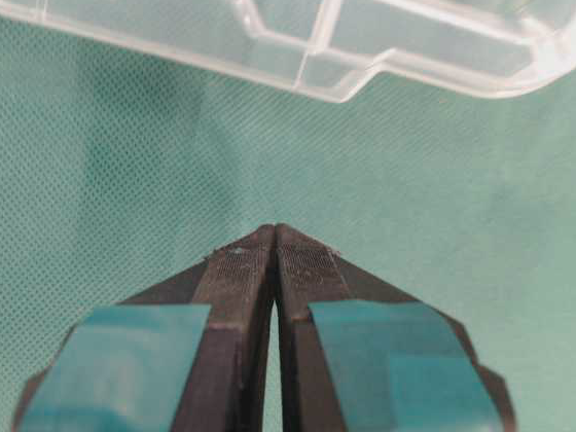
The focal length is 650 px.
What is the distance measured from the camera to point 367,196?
192 mm

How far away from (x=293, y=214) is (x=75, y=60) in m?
0.07

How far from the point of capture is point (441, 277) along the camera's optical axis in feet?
0.68

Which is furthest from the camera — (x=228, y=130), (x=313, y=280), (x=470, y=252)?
(x=470, y=252)

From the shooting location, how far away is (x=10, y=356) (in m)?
0.19

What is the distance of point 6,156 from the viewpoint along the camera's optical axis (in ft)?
0.55

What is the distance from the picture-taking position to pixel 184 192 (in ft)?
0.60

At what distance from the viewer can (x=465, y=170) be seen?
195mm

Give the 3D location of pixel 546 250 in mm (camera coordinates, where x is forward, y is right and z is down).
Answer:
(211, 82, 11)

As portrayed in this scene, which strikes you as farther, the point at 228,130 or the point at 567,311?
the point at 567,311

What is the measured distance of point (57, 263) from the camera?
18.2 cm

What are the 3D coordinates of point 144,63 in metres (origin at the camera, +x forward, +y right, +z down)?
(0.165, -0.037, -0.039)

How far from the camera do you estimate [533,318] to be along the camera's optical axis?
0.22m

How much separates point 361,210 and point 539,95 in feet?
0.20

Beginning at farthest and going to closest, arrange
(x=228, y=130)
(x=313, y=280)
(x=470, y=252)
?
(x=470, y=252) > (x=228, y=130) > (x=313, y=280)

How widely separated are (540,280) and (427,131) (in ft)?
0.22

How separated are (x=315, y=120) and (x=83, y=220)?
0.229 ft

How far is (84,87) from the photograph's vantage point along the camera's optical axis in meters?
0.16

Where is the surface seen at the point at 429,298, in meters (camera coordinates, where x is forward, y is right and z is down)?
(0.210, 0.045, 0.026)

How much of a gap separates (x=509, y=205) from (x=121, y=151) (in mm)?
117

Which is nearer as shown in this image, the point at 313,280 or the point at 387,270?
the point at 313,280

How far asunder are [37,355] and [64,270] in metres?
0.03

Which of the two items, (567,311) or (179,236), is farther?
(567,311)
